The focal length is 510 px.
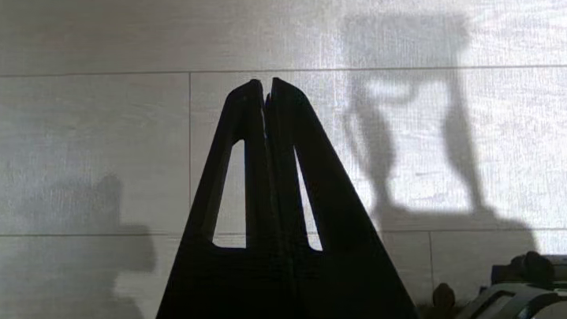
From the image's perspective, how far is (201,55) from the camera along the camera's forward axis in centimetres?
62.5

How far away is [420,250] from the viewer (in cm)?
63.6

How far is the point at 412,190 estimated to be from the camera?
2.098 feet

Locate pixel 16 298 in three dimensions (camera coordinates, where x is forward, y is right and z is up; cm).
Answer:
(58.8, -31.6, -16.5)

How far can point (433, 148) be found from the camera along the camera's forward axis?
2.115ft

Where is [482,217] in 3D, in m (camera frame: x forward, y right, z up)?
(0.645, 0.232, -0.066)

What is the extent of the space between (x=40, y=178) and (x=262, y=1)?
350 millimetres

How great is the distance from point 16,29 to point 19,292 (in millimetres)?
324

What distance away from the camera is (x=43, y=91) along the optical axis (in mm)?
604

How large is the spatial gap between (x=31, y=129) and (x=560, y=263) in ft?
1.964

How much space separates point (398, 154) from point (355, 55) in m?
0.131

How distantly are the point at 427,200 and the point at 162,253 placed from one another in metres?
0.320

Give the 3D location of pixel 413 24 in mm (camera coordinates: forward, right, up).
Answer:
(650, 161, 170)

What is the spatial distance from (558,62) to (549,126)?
0.081m

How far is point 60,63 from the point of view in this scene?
60.8 centimetres

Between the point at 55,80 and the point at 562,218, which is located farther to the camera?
the point at 562,218

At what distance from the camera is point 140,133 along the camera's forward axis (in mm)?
612

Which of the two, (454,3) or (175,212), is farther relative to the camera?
(454,3)

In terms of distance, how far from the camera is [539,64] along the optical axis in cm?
66.1

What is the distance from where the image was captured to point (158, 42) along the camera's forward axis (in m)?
0.621
